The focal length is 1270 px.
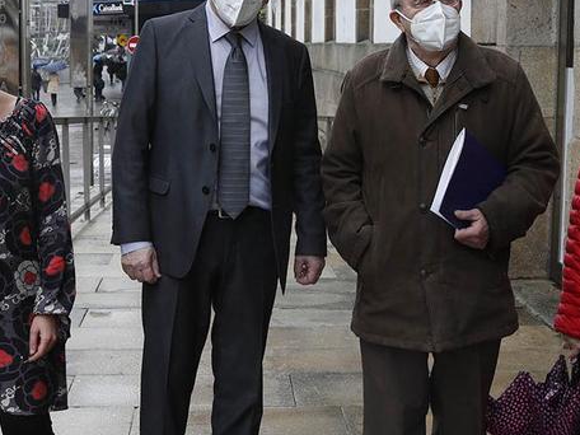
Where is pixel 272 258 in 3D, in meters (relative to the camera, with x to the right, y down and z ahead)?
(-0.06, 0.14, 4.26)

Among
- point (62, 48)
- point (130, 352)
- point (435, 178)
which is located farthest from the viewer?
point (62, 48)

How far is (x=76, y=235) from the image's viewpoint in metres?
12.2

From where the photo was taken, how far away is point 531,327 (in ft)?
25.0

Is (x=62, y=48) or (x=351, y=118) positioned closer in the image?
(x=351, y=118)

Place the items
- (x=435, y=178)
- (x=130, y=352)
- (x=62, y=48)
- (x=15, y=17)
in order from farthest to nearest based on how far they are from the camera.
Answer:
1. (x=62, y=48)
2. (x=15, y=17)
3. (x=130, y=352)
4. (x=435, y=178)

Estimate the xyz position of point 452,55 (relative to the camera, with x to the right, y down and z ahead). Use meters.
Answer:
(0.47, -0.47, 3.70)

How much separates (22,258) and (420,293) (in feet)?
3.79

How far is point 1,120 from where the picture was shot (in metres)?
3.67

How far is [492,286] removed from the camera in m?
3.71

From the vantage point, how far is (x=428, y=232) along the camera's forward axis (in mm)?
3651

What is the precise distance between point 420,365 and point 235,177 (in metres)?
0.88

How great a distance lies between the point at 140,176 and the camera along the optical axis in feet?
13.4

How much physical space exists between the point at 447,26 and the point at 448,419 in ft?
3.82

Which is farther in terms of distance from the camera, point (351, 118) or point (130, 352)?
point (130, 352)

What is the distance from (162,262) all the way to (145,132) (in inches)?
16.7

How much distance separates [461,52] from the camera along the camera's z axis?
3694 mm

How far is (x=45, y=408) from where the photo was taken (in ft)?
12.2

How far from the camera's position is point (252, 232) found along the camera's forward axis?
418 cm

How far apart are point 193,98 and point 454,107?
0.90m

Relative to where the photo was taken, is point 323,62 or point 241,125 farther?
point 323,62

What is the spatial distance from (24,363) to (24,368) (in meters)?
0.01

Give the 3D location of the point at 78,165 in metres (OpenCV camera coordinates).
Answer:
(-2.37, -0.58, 14.30)
